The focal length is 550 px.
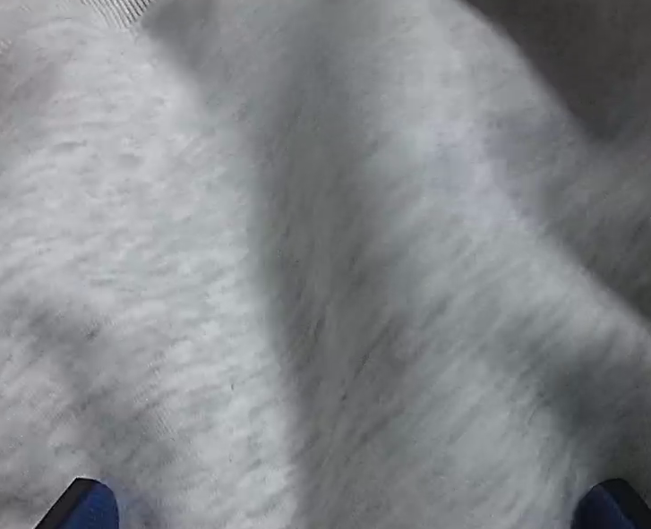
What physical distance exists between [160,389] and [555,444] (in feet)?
0.252

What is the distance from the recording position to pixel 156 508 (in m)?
0.096

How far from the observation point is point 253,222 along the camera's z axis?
0.397 ft

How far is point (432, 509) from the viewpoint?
9.2 centimetres

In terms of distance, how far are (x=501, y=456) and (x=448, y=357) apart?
0.068 feet

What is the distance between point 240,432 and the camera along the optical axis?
0.102m

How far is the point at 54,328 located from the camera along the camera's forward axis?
0.108m

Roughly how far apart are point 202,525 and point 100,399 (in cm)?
3.3

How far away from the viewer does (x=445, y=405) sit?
96mm

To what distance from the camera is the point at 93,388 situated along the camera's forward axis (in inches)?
4.14

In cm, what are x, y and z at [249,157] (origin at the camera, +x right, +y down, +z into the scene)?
(-1.7, -2.5, 12.7)

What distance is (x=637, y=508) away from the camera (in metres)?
0.085

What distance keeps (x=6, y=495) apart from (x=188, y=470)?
0.135 feet

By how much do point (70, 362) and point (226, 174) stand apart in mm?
54

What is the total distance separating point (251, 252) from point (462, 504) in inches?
2.59

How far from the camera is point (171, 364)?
106 millimetres

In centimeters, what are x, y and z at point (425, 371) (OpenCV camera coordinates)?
(1.8, 1.9, 9.8)

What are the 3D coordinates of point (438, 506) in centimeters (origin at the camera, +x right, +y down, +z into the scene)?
(2.0, 4.2, 9.2)
